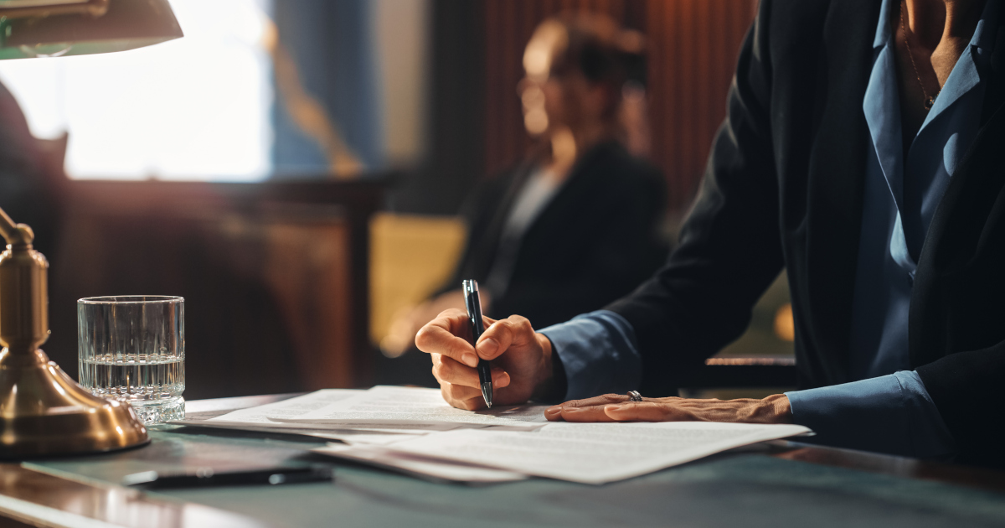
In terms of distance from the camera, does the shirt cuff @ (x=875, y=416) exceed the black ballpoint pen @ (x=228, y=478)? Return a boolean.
true
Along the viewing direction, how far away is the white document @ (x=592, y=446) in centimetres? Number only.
89.4
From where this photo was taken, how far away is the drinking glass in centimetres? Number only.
99.0
